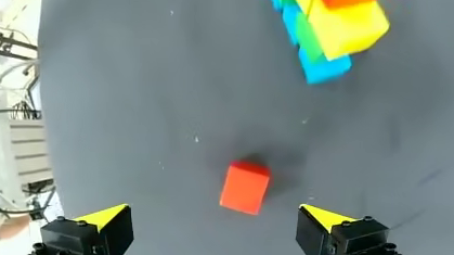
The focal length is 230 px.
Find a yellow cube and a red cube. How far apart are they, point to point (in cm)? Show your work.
Yellow cube: at (347, 29), depth ≈ 8.8 cm
Red cube: at (245, 185), depth ≈ 15.7 cm
Offset in the image plane ≈ 9.5 cm
Depth offset = 15.7 - 8.8 = 6.9 cm
Total distance = √(offset in the image plane² + depth offset²) = √(9.5² + 6.9²) = 11.7 cm
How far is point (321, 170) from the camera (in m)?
0.175
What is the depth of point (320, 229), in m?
0.078
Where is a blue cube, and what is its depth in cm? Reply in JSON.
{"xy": [322, 71], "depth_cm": 14.8}
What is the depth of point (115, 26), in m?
0.216
